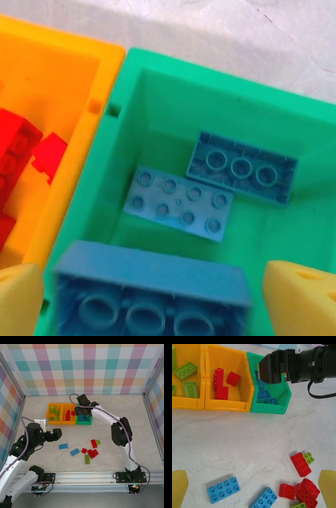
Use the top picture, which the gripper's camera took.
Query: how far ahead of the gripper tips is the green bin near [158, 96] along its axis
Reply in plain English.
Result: 9.0 cm from the fingertips.
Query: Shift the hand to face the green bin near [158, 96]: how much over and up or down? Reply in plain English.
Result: The move is 0.4 cm right and 4.0 cm up.
